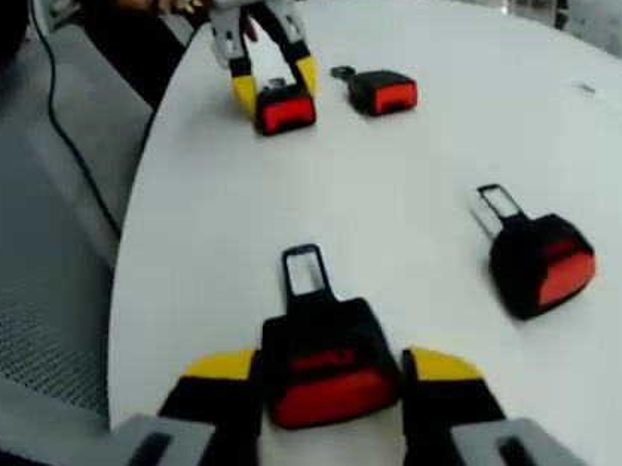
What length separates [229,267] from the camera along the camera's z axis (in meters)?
0.177

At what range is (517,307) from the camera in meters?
0.126

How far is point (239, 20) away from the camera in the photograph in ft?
0.875

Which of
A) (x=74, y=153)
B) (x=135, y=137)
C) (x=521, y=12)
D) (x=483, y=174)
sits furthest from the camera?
(x=521, y=12)

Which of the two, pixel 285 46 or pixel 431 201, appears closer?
pixel 431 201

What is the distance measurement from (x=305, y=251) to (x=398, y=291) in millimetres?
54

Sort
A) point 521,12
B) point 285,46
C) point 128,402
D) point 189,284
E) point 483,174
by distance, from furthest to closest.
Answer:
1. point 521,12
2. point 285,46
3. point 483,174
4. point 189,284
5. point 128,402

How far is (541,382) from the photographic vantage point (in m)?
0.102

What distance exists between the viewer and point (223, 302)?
16.2 cm

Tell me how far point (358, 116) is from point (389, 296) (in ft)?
0.627

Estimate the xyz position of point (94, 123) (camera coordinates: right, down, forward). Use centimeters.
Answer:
(-23.8, -11.5, 26.8)

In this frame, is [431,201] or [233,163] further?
[233,163]

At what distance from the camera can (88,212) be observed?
0.702 feet

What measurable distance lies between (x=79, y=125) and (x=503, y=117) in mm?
430

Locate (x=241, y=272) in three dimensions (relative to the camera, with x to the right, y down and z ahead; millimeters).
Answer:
(-39, 22, 173)

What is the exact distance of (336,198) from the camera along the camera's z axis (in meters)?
0.204

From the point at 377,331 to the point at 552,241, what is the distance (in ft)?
0.311

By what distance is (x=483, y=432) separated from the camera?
2.20 inches

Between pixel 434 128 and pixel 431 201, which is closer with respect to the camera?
pixel 431 201

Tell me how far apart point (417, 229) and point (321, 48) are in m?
0.446

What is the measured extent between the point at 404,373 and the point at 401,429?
0.098ft

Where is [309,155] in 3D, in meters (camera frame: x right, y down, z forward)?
(-0.001, -0.062, 0.244)

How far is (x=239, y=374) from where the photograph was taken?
0.091 metres
